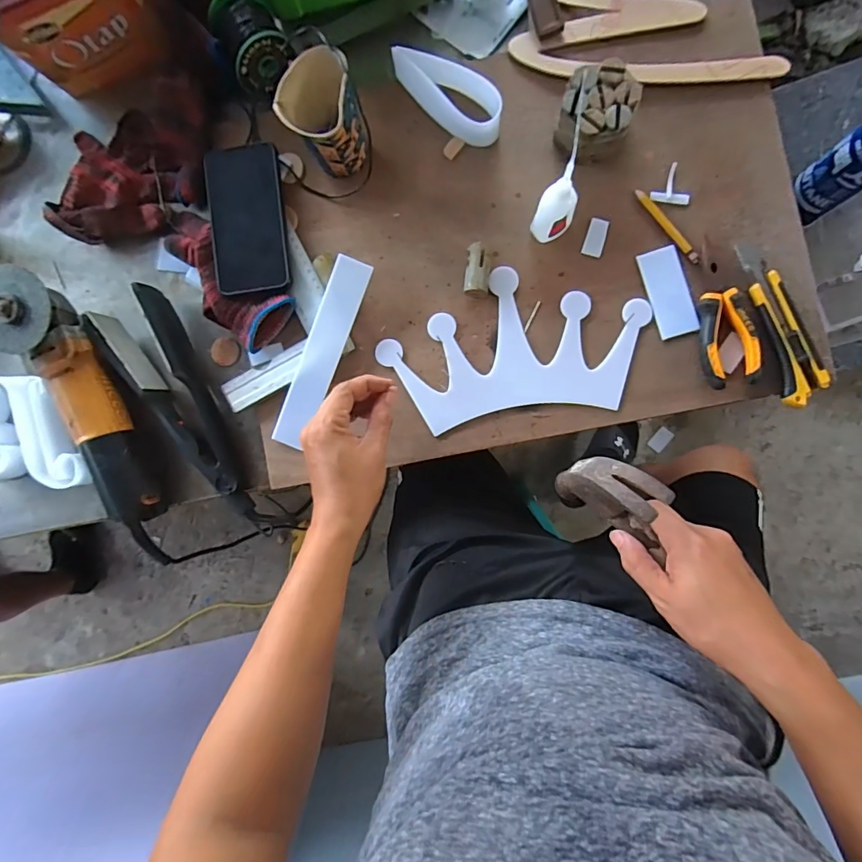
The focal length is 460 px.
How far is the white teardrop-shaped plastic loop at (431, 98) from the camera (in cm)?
49.0
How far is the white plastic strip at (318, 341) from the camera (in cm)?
49.9
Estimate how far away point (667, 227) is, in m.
0.477
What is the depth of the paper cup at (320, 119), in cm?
47.3
